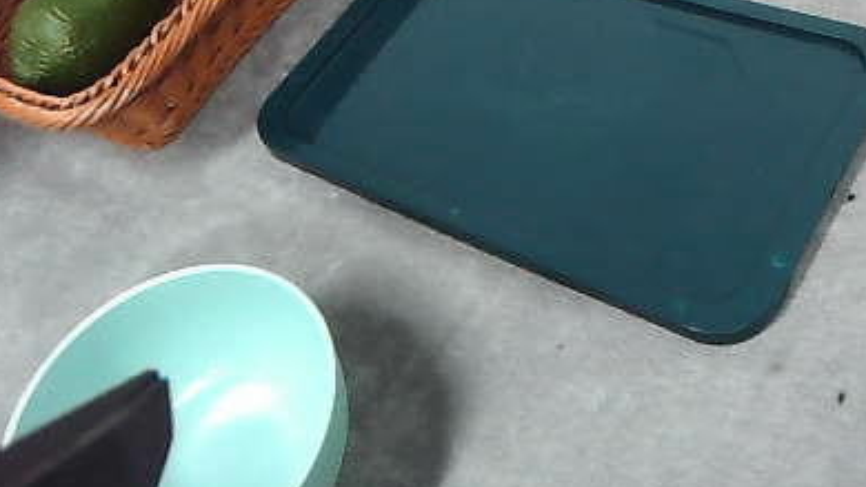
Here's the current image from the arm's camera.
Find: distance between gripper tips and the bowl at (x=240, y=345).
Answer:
0.298 metres
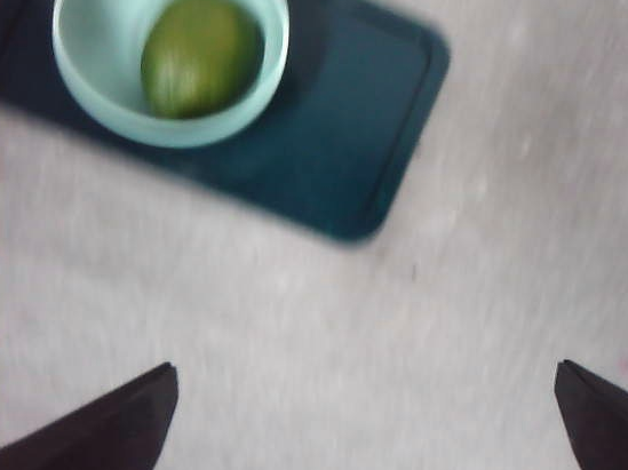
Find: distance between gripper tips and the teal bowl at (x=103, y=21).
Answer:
0.276 metres
